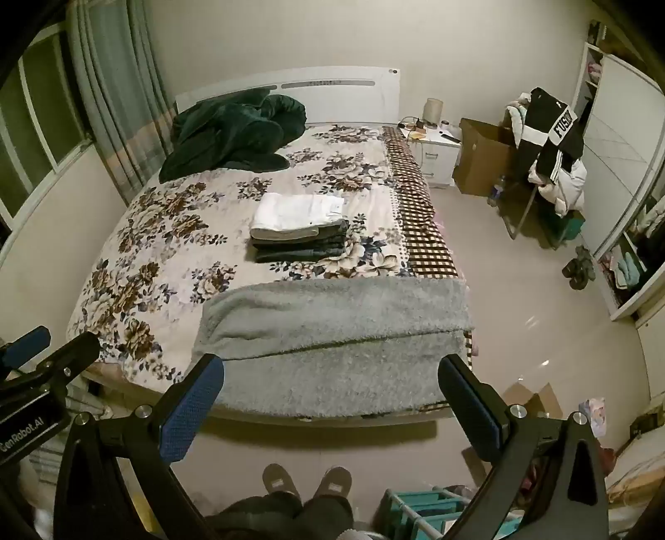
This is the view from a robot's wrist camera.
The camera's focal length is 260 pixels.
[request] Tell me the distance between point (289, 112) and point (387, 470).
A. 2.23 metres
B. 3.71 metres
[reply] A. 2.23 metres
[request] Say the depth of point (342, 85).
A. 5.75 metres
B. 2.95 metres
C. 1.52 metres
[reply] C. 1.52 metres
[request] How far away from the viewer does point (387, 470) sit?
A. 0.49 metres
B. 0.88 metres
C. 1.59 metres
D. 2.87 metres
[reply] B. 0.88 metres
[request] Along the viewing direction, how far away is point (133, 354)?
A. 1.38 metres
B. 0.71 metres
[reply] B. 0.71 metres
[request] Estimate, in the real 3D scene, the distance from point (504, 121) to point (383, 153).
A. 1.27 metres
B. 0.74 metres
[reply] A. 1.27 metres
